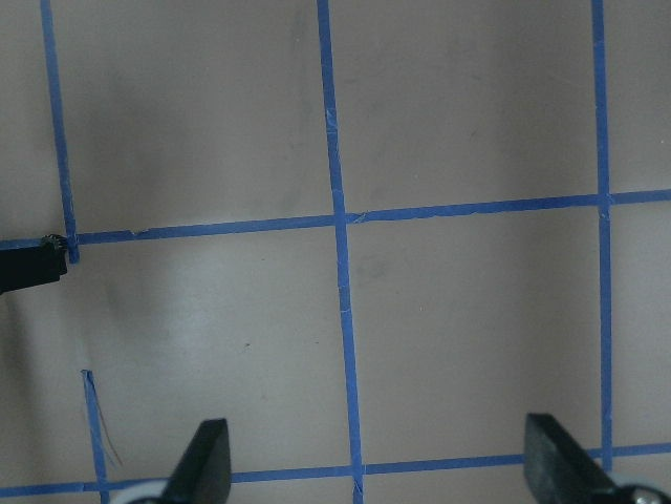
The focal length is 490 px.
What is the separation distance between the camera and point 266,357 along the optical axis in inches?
18.05

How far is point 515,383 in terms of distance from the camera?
0.460 meters

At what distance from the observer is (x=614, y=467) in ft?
1.537

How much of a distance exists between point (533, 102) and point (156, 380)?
42.9cm

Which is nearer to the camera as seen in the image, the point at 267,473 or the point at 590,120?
the point at 590,120

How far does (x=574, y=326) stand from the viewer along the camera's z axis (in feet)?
1.488

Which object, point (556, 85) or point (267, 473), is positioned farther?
point (267, 473)

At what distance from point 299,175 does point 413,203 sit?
106 millimetres

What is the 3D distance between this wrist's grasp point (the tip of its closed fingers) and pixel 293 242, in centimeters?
29.8

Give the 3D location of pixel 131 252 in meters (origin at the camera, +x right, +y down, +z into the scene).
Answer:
(-0.189, 0.000, 0.448)

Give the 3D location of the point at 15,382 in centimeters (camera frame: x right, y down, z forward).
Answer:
(-30.7, 12.4, 46.2)

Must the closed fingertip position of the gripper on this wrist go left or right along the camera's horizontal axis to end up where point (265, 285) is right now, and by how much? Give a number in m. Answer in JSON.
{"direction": "left", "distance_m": 0.078}

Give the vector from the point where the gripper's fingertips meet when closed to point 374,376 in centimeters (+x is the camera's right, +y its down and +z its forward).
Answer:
(2.3, 6.0, 30.0)

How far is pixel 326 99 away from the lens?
0.432 metres

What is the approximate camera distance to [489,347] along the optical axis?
1.497ft

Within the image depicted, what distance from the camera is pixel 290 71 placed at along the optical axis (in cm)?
43.0

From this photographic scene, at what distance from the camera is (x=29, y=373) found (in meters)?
0.461

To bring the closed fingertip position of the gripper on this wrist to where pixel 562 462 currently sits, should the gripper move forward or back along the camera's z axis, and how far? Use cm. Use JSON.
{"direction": "back", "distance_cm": 4.0}

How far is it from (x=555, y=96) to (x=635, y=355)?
0.252 meters

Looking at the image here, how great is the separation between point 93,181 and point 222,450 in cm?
37.6

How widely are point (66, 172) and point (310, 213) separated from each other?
0.224m

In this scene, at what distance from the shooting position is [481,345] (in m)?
0.456

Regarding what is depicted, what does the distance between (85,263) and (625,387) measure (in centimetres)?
51.8

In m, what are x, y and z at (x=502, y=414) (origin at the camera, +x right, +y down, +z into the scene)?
(0.157, 0.154, 0.463)
